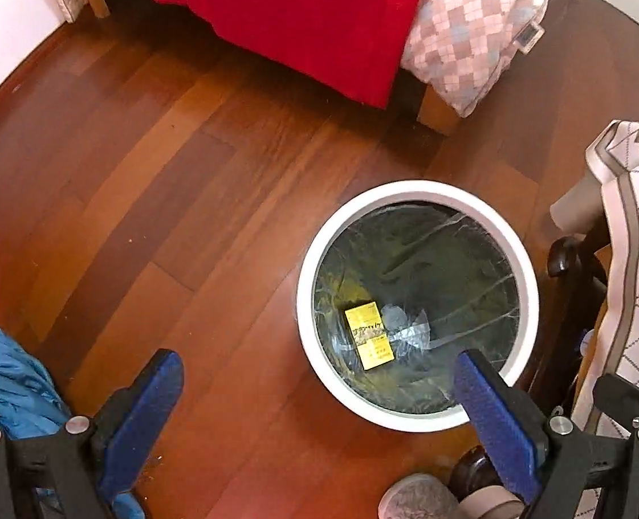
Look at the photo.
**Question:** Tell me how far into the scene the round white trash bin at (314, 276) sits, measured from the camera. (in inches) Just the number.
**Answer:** 12.8

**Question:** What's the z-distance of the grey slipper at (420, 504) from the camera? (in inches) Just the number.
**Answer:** 16.7

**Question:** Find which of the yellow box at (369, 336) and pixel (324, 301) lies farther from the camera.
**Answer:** yellow box at (369, 336)

